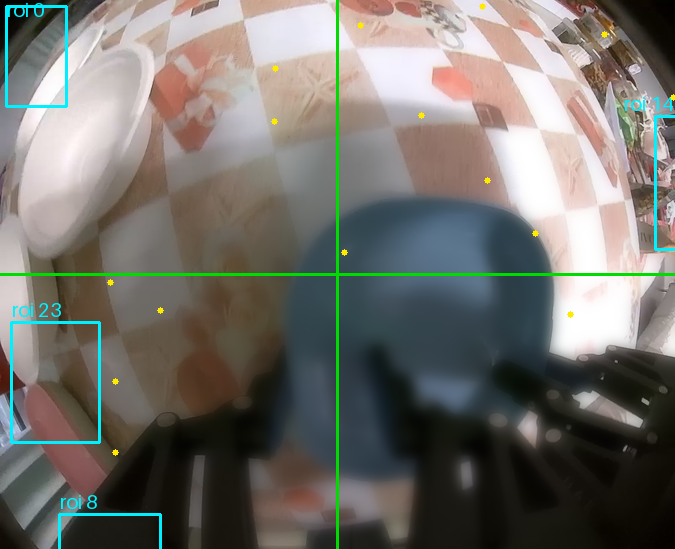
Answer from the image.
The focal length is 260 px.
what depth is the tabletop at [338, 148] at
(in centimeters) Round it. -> Around 12 centimetres.
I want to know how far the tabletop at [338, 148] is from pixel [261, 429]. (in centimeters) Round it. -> Around 12 centimetres.
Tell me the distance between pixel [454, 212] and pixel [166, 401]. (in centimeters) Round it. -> Around 19 centimetres.
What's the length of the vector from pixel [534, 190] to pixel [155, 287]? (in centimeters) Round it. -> Around 24 centimetres.
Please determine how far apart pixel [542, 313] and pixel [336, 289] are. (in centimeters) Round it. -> Around 12 centimetres.
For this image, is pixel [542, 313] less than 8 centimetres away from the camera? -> No.
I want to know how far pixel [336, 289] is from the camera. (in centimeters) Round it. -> Around 12 centimetres.
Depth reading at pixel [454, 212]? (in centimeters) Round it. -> Around 11 centimetres.
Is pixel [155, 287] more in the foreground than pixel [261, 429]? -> No.
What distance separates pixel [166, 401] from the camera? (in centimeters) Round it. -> Around 12 centimetres.
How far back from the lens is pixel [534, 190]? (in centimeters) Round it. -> Around 12 centimetres.
